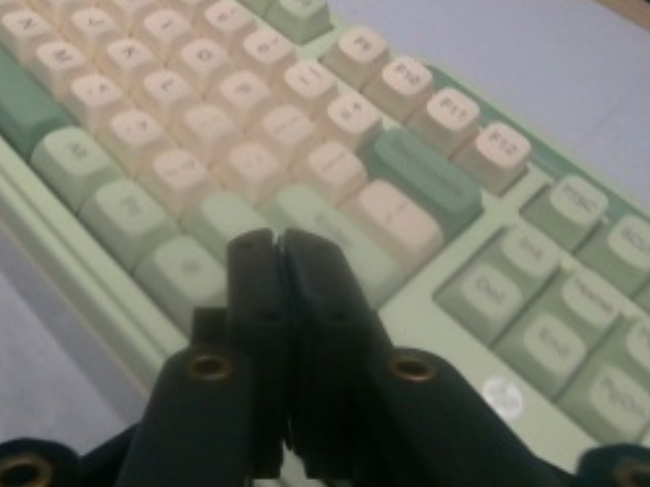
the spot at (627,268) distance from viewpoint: 17.1 cm
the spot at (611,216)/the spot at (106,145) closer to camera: the spot at (106,145)
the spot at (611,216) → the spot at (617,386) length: 6.4 cm
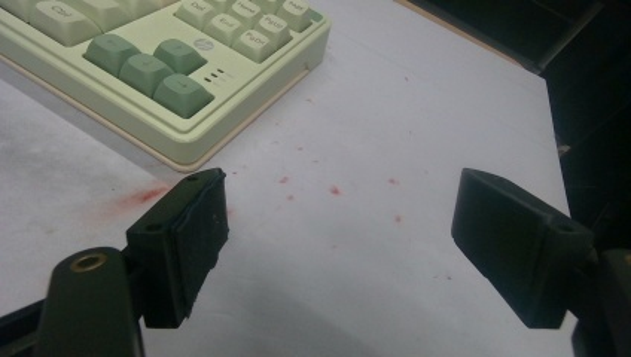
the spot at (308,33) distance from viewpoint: 20.5 cm
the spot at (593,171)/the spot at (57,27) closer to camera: the spot at (57,27)
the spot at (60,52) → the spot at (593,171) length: 135.0 cm
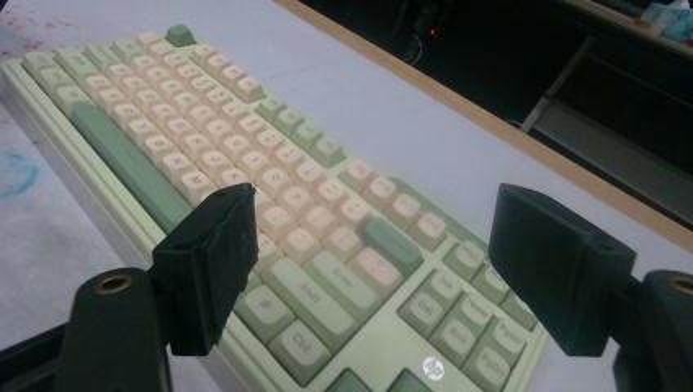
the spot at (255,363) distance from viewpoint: 14.8 cm
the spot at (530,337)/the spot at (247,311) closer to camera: the spot at (247,311)
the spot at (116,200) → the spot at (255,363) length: 11.5 cm
